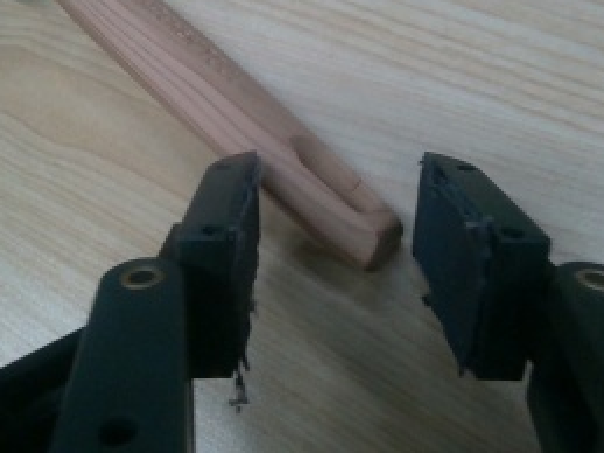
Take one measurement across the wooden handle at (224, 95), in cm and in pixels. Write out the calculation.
Physical size ≈ 1.9 cm
Edges: (195, 129), (244, 73)
Size in the image = √((244 − 195)² + (129 − 73)²) = 74 px
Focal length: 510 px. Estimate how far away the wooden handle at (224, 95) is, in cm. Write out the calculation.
Distance = focal length × physical size ÷ size in the image = 510 × 1.9 ÷ 74 = 13.1 cm
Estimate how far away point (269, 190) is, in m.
0.110
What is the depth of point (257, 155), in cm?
10.1
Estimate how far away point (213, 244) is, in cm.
7.0
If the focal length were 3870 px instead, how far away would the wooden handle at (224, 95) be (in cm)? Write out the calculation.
Distance = focal length × physical size ÷ size in the image = 3870 × 1.9 ÷ 74 = 99.4 cm
